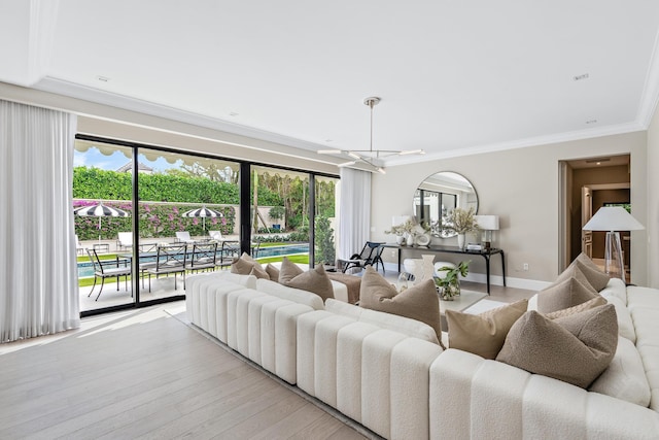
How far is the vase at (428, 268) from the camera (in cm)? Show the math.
Edges: (428, 254), (428, 279)
Real span ≈ 30.8 cm
Span in the image = 279 - 254 = 25 px
Focal length ≈ 320 px
Distance from the camera = focal length · real span / span in the image = 320 · 30.8 / 25 = 394.2 cm
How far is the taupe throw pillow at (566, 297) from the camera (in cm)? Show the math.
Edges: (537, 310), (590, 289)
Real span ≈ 36.3 cm
Span in the image = √((590 - 537)² + (310 - 289)²) = 57 px
Distance from the camera = focal length · real span / span in the image = 320 · 36.3 / 57 = 203.8 cm
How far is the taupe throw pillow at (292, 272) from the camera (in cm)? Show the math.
Edges: (295, 263), (280, 283)
Real span ≈ 24.0 cm
Span in the image = √((295 - 280)² + (283 - 263)²) = 25 px
Distance from the camera = focal length · real span / span in the image = 320 · 24.0 / 25 = 307.2 cm
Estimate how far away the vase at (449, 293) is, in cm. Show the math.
Edges: (438, 292), (460, 292)
Real span ≈ 27.3 cm
Span in the image = 460 - 438 = 22 px
Distance from the camera = focal length · real span / span in the image = 320 · 27.3 / 22 = 397.1 cm
